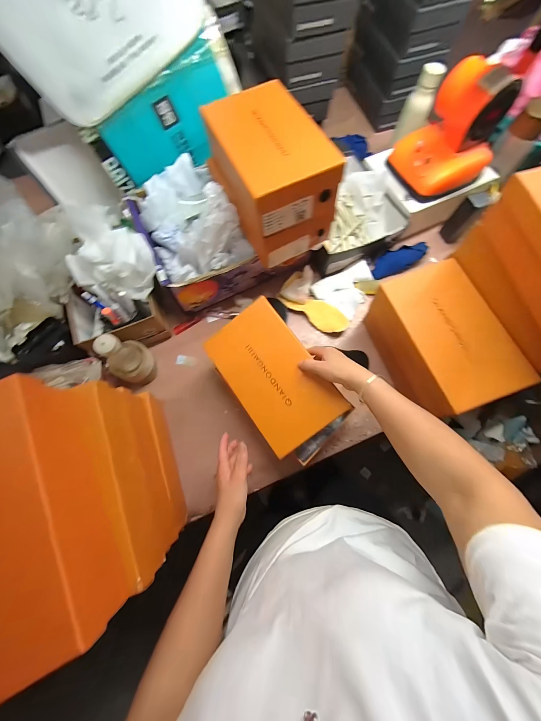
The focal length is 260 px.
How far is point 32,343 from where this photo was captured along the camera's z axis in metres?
0.557

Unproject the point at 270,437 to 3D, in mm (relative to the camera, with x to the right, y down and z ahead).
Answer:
(0, 147, 506)

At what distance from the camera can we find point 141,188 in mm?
670

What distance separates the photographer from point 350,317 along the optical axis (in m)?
0.717

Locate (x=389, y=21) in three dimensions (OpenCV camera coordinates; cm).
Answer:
(35.9, -102.7, 79.9)

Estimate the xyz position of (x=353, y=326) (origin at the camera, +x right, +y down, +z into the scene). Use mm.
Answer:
(227, -93, 721)

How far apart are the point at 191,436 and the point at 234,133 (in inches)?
24.98

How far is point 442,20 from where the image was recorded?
0.703 metres

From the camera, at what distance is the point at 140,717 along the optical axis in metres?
0.274

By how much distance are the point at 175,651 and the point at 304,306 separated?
67.3 cm

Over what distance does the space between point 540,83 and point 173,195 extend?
1.009 m

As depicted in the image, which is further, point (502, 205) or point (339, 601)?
point (502, 205)

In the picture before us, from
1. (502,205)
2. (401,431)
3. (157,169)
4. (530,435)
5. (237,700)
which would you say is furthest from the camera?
(530,435)

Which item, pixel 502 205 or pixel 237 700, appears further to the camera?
pixel 502 205

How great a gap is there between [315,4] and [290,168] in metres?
0.529

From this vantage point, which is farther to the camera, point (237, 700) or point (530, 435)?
point (530, 435)

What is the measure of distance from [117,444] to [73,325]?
14.54 inches

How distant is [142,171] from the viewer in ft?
2.173

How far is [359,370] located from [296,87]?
0.827 metres

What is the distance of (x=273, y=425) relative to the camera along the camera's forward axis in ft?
1.671

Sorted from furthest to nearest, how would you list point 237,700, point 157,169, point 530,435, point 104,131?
point 530,435 > point 157,169 > point 104,131 > point 237,700

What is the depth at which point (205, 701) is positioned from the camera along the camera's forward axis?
21.0 centimetres

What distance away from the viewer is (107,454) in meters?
0.370
